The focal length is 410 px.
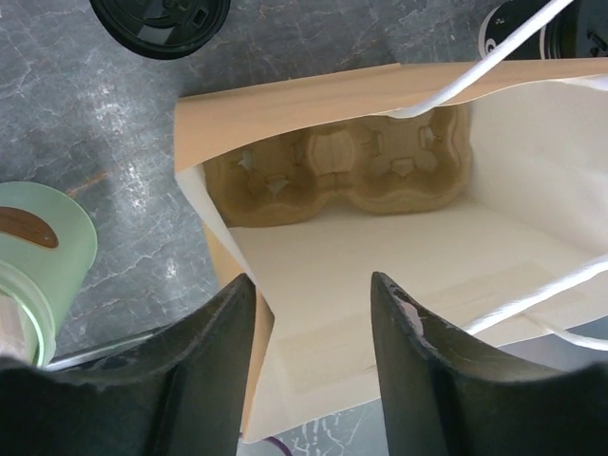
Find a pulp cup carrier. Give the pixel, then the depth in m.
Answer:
(334, 167), 0.354 m

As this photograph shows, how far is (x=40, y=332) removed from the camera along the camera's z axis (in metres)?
0.239

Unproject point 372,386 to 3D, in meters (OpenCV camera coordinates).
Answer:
(0.030, 0.070, 0.179)

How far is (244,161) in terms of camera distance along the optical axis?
38.2 centimetres

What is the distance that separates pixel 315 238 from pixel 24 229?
0.665ft

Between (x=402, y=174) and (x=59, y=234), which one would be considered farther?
(x=402, y=174)

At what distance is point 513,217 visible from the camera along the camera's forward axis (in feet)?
1.044

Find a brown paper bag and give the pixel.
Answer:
(307, 95)

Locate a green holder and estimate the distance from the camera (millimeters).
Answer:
[12,242], 258 millimeters

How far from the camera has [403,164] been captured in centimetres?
35.0

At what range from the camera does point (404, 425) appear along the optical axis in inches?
3.59

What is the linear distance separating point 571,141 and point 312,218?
19.9cm

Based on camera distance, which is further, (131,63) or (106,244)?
(106,244)

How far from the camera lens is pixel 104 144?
354 mm

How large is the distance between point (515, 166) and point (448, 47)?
0.165m

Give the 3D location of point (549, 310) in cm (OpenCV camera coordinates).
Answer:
(14.2, 4.7, 23.0)

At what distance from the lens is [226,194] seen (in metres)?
0.373

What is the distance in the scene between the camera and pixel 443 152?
0.347 metres

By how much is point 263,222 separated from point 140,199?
0.117 metres

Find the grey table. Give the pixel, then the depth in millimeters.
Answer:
[23,115], 331 millimeters

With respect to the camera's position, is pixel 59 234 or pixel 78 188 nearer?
pixel 59 234
